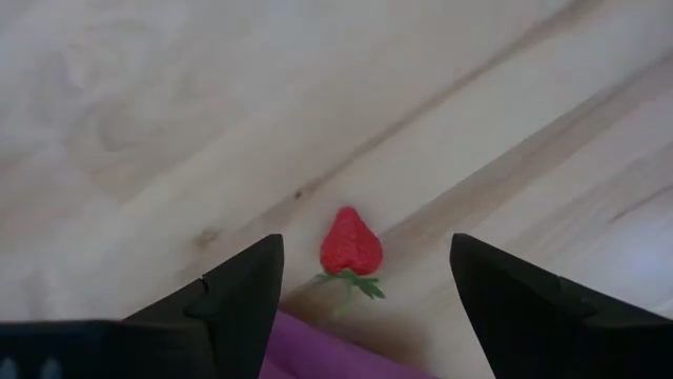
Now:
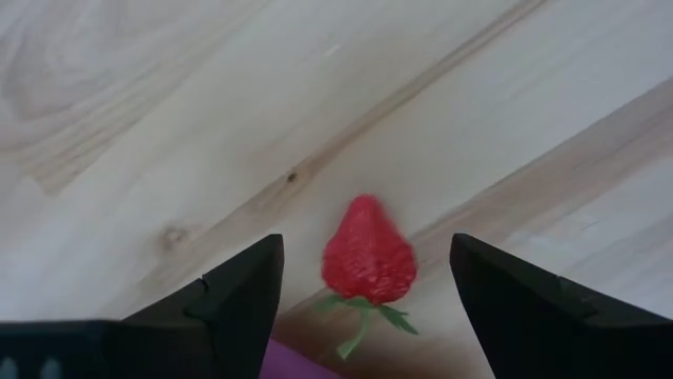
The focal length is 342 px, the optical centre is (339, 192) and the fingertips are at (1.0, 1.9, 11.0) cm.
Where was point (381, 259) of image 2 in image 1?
[359, 248]
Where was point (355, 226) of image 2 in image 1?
[342, 227]
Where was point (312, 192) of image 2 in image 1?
[311, 204]
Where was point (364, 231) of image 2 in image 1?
[348, 229]
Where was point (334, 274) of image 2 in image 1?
[329, 258]
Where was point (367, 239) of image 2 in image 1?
[350, 235]
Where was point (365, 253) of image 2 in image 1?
[349, 244]
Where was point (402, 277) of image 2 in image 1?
[374, 259]
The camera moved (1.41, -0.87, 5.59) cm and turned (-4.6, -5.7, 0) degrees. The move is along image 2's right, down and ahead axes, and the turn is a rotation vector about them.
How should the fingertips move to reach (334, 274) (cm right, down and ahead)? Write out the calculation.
Match in image 1: (329, 258)
Lens distortion: small
Corrected for the turn = (329, 258) rotated by (4.6, 5.7, 0) degrees = (363, 230)
Shift in y = 230 - 274 = -44 px
Pixels from centre = 230 - 192 = 38 px
Depth = (focal length * move down - pixels from centre * move ahead) / shift = (342 * (-0.87) - 38 * 5.59) / (-44) = (-297.54 - 212.42) / (-44) = -509.96 / (-44) = 11.6 cm
Right of the camera = (x - centre x) * depth / focal length = (334 - 339) * 11.6 / 342 = -0.2 cm
Down from the camera = (y - centre y) * depth / focal length = (274 - 192) * 11.6 / 342 = 2.8 cm
From the fingertips = (right, down, depth) - fingertips = (-0.2, 2.8, 11.6) - (1.0, 1.9, 11.0) = (-1.2, 0.9, 0.6) cm
Is that point where the fingertips would close? maybe
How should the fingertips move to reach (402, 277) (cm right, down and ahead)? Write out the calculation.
Match in image 1: (374, 259)
Lens distortion: small
Corrected for the turn = (374, 259) rotated by (4.6, 5.7, 0) degrees = (408, 232)
Shift in y = 232 - 277 = -45 px
Pixels from centre = 232 - 192 = 40 px
Depth = (focal length * move down - pixels from centre * move ahead) / shift = (342 * (-0.87) - 40 * 5.59) / (-45) = (-297.54 - 223.6) / (-45) = -521.14 / (-45) = 11.6 cm
Right of the camera = (x - centre x) * depth / focal length = (402 - 339) * 11.6 / 342 = 2.1 cm
Down from the camera = (y - centre y) * depth / focal length = (277 - 192) * 11.6 / 342 = 2.9 cm
From the fingertips = (right, down, depth) - fingertips = (2.1, 2.9, 11.6) - (1.0, 1.9, 11.0) = (1.1, 1.0, 0.6) cm
Is that point where the fingertips would close? maybe
